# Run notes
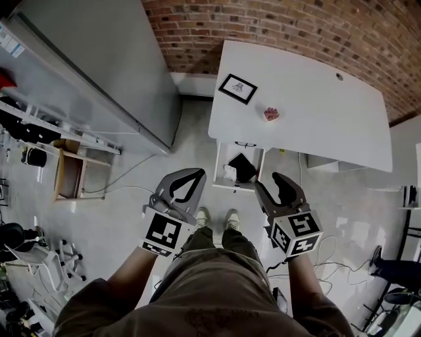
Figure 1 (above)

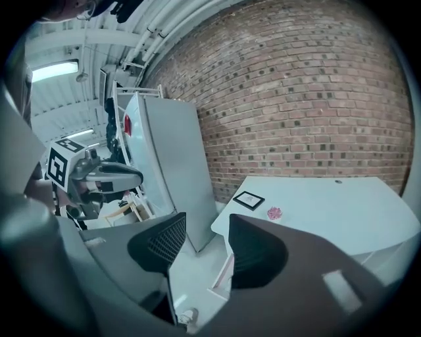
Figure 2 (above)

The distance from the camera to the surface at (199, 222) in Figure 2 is 91.0 cm.
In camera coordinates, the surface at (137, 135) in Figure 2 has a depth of 56.6 cm.
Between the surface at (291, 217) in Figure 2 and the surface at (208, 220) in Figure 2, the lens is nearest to the surface at (291, 217) in Figure 2.
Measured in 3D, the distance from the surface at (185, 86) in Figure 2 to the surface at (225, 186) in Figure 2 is 120.6 cm.
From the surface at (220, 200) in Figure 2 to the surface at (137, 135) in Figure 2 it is 106.9 cm.
